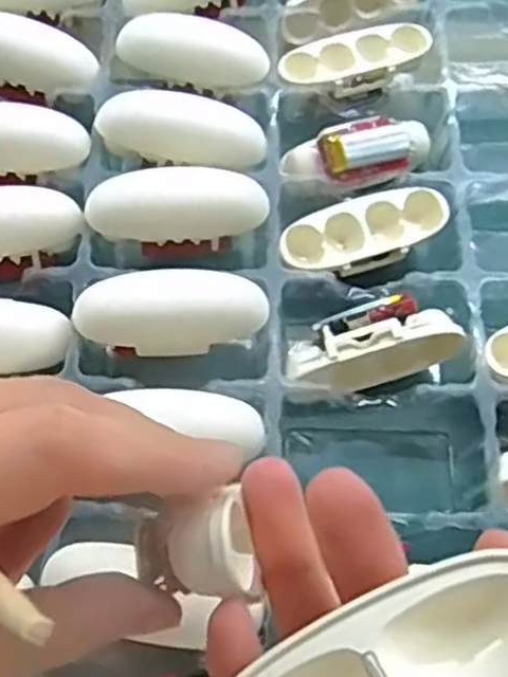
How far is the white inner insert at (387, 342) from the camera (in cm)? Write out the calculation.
Edges: (285, 376), (450, 317)
Physical span ≈ 6.3 cm
Span in the image = sqrt((450 - 285)^2 + (376 - 317)^2) = 175 px
Focal length ≈ 770 px
Depth = focal length * physical span / span in the image = 770 * 6.3 / 175 = 27.7 cm
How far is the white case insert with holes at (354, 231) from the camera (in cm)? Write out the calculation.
Edges: (281, 258), (448, 205)
Physical span ≈ 6.7 cm
Span in the image = sqrt((448 - 281)^2 + (258 - 205)^2) = 175 px
Depth = focal length * physical span / span in the image = 770 * 6.7 / 175 = 29.5 cm
